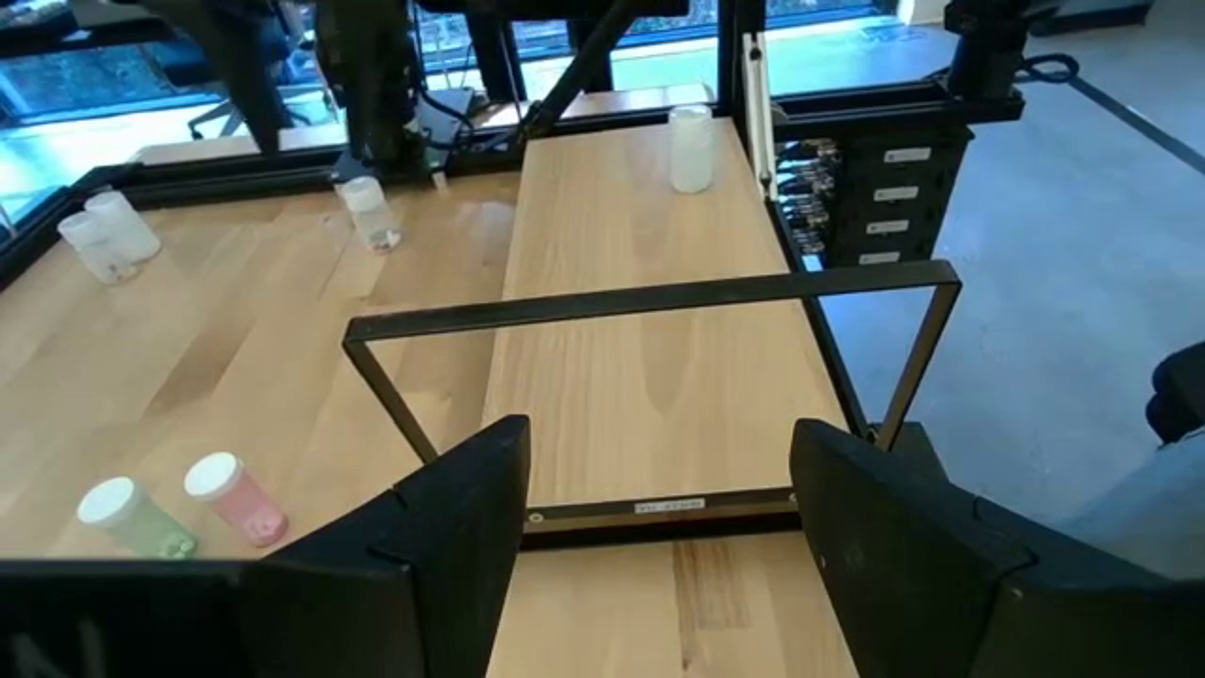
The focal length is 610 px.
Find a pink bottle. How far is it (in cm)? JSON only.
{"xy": [219, 483], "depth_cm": 31.5}
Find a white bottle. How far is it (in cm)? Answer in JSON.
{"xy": [373, 219], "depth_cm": 55.3}
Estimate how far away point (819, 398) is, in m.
0.335
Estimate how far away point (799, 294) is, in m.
0.199
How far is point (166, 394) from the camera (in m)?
0.460
